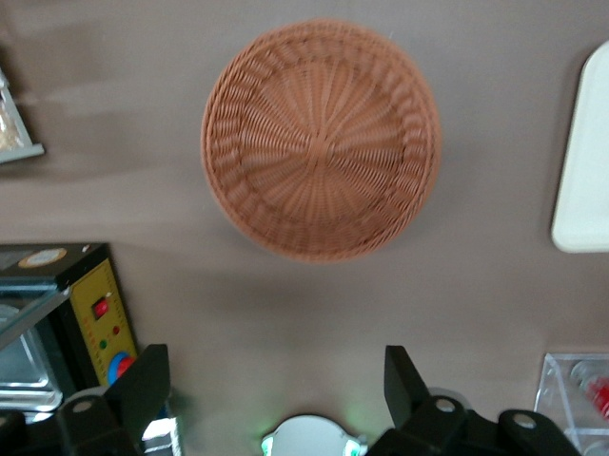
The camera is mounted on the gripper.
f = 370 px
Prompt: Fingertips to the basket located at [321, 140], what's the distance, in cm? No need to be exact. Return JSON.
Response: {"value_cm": 37}

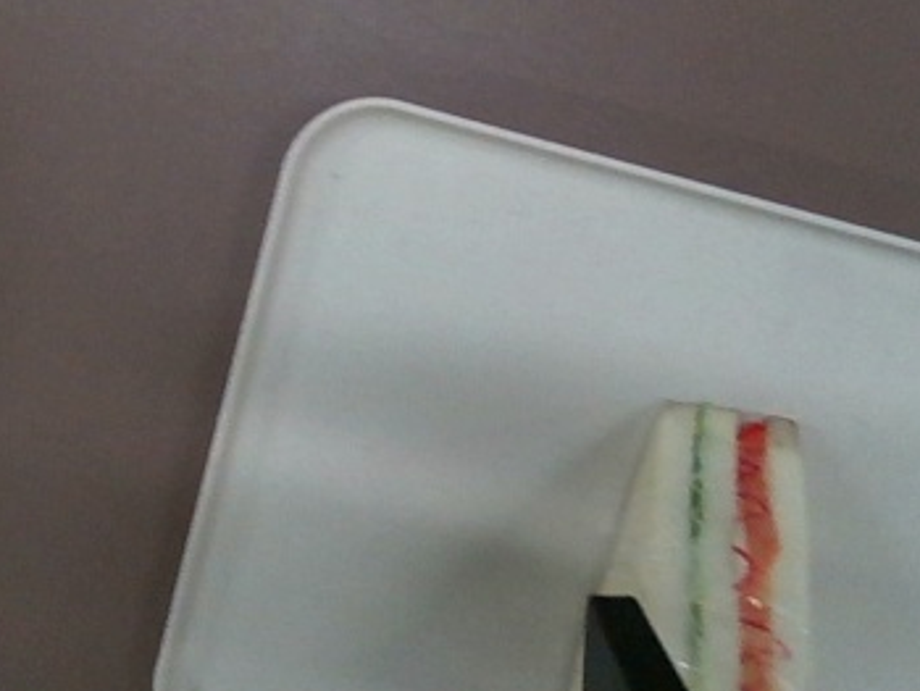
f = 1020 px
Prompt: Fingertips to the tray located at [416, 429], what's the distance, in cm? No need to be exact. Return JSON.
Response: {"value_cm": 22}

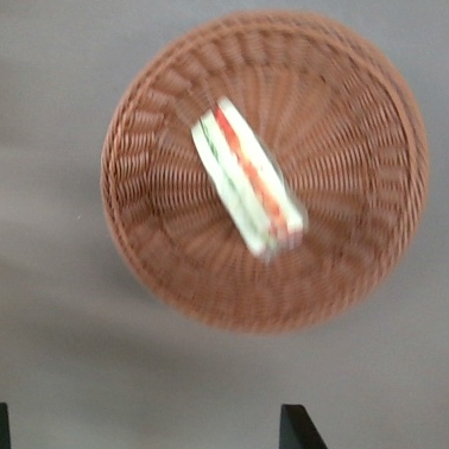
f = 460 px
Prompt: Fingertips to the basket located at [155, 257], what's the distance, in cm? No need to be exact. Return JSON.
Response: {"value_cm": 32}

